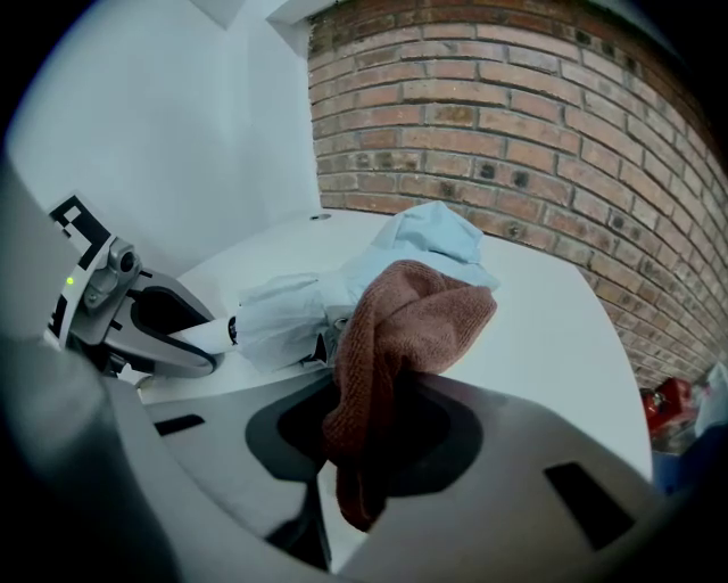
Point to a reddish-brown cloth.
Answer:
[398,342]

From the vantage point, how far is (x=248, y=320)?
11.0cm

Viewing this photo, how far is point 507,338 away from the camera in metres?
0.154

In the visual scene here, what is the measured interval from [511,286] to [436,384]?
24.7 centimetres

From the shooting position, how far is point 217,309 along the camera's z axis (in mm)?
198

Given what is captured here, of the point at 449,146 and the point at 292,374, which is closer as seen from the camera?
the point at 292,374

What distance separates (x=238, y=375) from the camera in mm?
129

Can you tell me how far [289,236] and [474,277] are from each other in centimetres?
40.0

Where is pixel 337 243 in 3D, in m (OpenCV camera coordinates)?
(-0.061, -0.089, 0.343)

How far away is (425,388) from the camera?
0.074m

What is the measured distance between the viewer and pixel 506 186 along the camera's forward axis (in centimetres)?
29.8

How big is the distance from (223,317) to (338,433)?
0.216m

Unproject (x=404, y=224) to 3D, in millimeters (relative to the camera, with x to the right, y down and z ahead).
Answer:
(27, -45, 121)

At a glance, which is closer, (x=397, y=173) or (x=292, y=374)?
(x=292, y=374)

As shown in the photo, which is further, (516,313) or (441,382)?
(516,313)

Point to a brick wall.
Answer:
(512, 125)

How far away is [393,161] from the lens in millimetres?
398

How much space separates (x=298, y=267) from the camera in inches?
10.82

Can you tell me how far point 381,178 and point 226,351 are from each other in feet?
1.675
